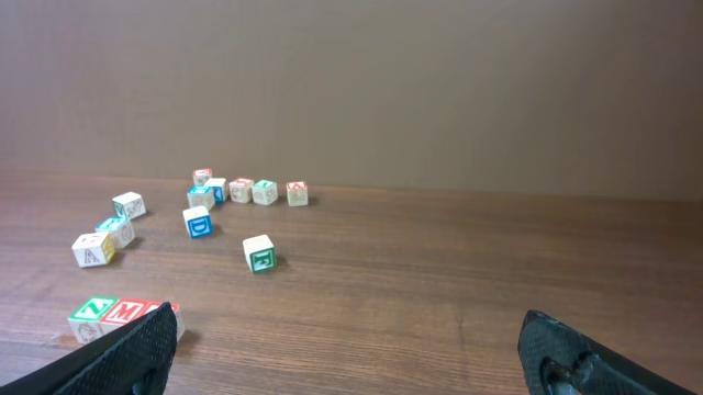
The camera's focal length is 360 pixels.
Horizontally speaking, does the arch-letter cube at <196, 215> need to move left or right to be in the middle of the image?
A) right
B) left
A
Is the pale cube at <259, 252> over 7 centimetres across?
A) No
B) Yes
A
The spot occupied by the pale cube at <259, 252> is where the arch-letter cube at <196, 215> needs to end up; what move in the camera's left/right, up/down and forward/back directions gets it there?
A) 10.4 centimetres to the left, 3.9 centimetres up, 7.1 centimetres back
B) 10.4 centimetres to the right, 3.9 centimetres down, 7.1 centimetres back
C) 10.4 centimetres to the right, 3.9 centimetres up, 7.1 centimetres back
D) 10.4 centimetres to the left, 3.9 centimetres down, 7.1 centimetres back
B
